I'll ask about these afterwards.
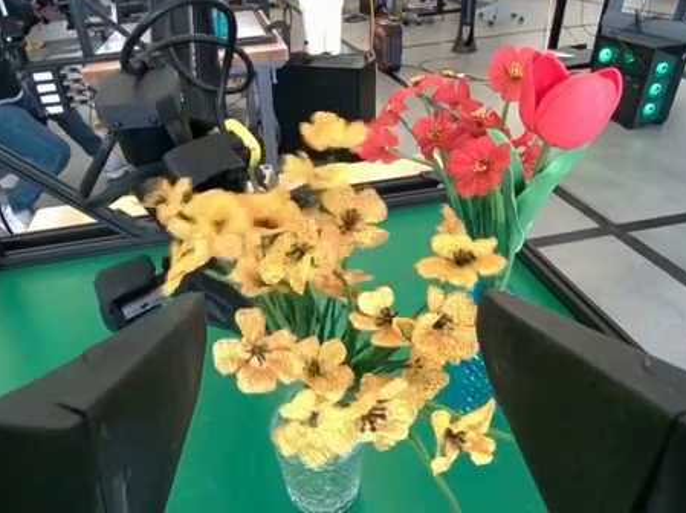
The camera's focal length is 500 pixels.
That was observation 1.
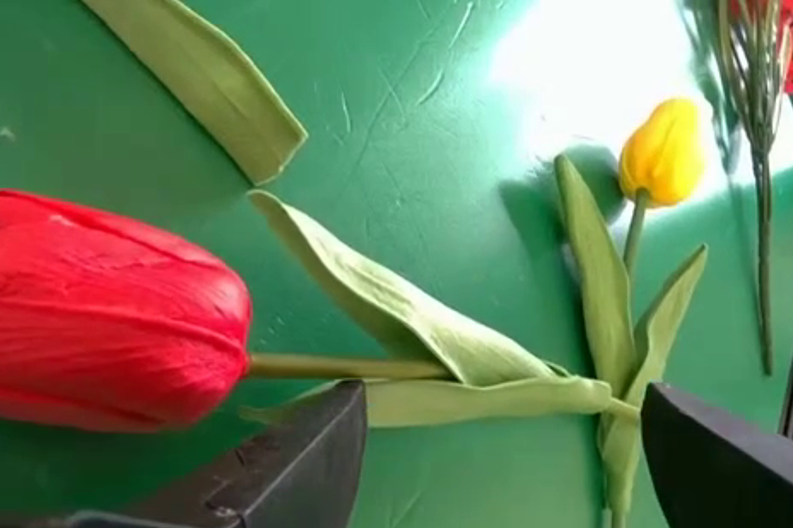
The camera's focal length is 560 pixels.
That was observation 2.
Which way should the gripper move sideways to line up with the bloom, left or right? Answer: left
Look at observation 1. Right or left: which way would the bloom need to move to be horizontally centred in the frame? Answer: left
